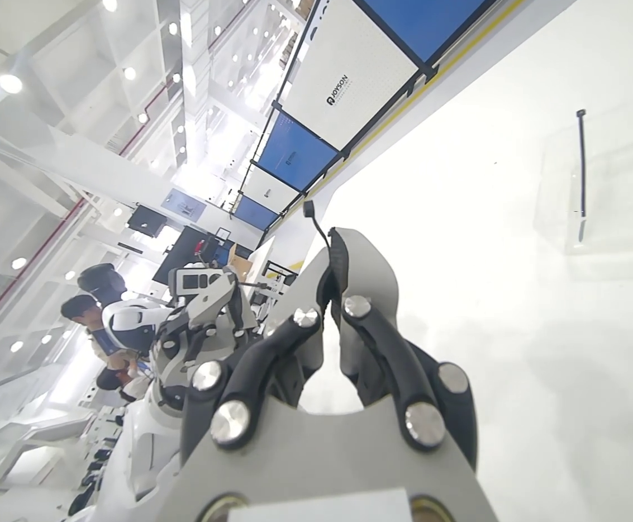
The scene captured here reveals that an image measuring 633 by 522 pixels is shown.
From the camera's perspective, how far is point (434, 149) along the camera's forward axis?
403 mm

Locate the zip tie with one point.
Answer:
[309, 209]

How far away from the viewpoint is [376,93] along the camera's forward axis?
7.139 ft

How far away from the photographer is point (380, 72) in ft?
6.613

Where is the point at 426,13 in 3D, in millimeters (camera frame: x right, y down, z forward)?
(785, -1778, 1590)

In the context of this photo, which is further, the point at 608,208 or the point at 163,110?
the point at 163,110

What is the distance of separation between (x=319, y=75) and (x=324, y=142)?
75.6 cm

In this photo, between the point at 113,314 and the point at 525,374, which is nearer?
the point at 525,374

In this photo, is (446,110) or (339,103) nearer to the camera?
(446,110)

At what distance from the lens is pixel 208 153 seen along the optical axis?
5.426 meters

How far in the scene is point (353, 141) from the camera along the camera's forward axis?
2.731 metres

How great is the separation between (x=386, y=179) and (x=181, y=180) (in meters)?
5.792

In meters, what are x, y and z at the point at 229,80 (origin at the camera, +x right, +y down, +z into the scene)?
(-1.707, -3.661, 5.069)

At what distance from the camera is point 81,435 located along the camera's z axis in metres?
4.549

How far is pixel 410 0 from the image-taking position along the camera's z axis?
156.0cm

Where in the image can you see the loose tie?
(582,164)

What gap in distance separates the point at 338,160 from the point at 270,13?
4242 millimetres

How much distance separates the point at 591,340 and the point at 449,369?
0.529 feet

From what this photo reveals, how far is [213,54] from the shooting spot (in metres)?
4.774
